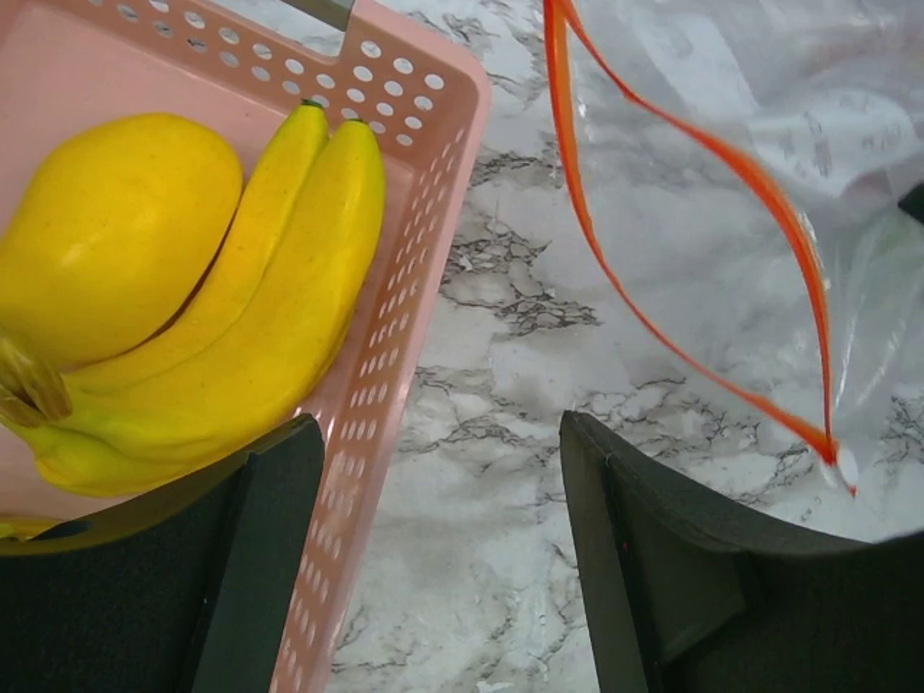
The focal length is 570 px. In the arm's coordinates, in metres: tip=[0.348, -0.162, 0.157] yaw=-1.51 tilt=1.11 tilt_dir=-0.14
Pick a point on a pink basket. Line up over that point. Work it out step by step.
Pink basket: at (84, 64)
Going straight down, the gripper lands at: (386, 435)
Gap right in the picture ≈ -0.127 m
Gap up in the picture ≈ 0.172 m
Picture right, in the arm's axes = (cos(yaw), sin(yaw)) = (cos(-1.51), sin(-1.51)) = (0.061, -0.998)
Picture up, in the arm's axes = (-sin(yaw), cos(yaw)) = (0.998, 0.061)
Move = gap right × picture right + gap up × picture up = -0.127 × (0.061, -0.998) + 0.172 × (0.998, 0.061) = (0.164, 0.137) m
Goal = tip + move = (0.348, -0.162) + (0.164, 0.137) = (0.512, -0.025) m
Length of the move = √(0.164² + 0.137²) = 0.214 m
Lined up to begin with (within 0.02 m)? 0.214 ≥ 0.02, so no
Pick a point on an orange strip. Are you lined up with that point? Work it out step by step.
Orange strip: at (719, 147)
Going straight down, the gripper lands at: (386, 435)
Gap right in the picture ≈ 0.259 m
Gap up in the picture ≈ 0.213 m
Picture right, in the arm's axes = (cos(yaw), sin(yaw)) = (cos(-1.51), sin(-1.51)) = (0.061, -0.998)
Picture up, in the arm's axes = (-sin(yaw), cos(yaw)) = (0.998, 0.061)
Move = gap right × picture right + gap up × picture up = 0.259 × (0.061, -0.998) + 0.213 × (0.998, 0.061) = (0.228, -0.245) m
Goal = tip + move = (0.348, -0.162) + (0.228, -0.245) = (0.576, -0.407) m
Length of the move = √(0.228² + (-0.245)²) = 0.335 m
Lined up (within 0.02 m)? 0.335 ≥ 0.02, so no
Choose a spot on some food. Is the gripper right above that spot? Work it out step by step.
Food: at (120, 223)
Going straight down, the gripper lands at: (386, 435)
Gap right in the picture ≈ -0.095 m
Gap up in the picture ≈ 0.076 m
Picture right, in the arm's axes = (cos(yaw), sin(yaw)) = (cos(-1.51), sin(-1.51)) = (0.061, -0.998)
Picture up, in the arm's axes = (-sin(yaw), cos(yaw)) = (0.998, 0.061)
Move = gap right × picture right + gap up × picture up = -0.095 × (0.061, -0.998) + 0.076 × (0.998, 0.061) = (0.070, 0.099) m
Goal = tip + move = (0.348, -0.162) + (0.070, 0.099) = (0.418, -0.063) m
Length of the move = √(0.070² + 0.099²) = 0.121 m
Lined up (within 0.02 m)? 0.121 ≥ 0.02, so no
